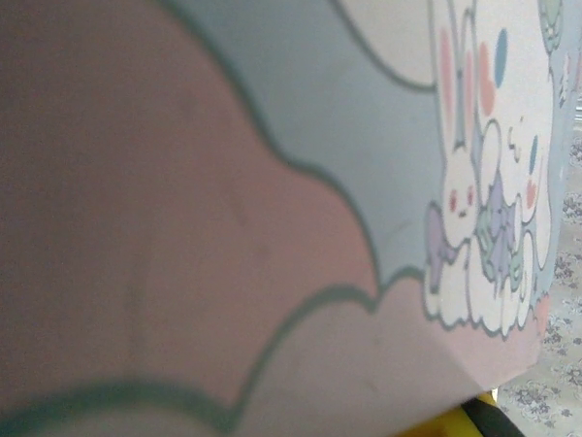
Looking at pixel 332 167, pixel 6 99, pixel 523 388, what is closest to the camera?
pixel 6 99

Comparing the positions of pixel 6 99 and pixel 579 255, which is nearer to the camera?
pixel 6 99

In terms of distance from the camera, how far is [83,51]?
0.04 meters

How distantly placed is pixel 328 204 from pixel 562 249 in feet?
2.56

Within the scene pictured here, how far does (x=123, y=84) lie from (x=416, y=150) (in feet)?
0.17

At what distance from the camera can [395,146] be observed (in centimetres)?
7.1

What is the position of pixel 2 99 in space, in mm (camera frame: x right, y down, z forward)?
(-31, -13, 40)

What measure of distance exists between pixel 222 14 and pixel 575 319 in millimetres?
785

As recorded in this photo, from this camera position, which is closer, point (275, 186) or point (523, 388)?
point (275, 186)

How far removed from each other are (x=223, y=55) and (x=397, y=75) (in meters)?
0.03

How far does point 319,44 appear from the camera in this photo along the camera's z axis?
60 millimetres

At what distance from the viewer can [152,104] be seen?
1.91 inches

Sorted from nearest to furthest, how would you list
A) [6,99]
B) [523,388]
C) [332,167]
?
[6,99]
[332,167]
[523,388]

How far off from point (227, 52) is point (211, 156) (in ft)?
0.05

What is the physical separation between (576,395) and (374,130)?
0.75 m

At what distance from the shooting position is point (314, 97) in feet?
0.20

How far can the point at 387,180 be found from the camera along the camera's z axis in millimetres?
69

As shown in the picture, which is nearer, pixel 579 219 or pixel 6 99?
pixel 6 99

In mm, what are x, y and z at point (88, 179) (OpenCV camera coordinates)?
(-24, -5, 45)

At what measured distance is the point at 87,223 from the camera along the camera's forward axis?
1.75 inches

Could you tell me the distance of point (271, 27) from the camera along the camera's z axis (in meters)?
0.06

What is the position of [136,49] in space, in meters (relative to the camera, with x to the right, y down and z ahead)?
(-0.019, -0.021, 0.048)

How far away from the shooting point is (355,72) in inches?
2.57
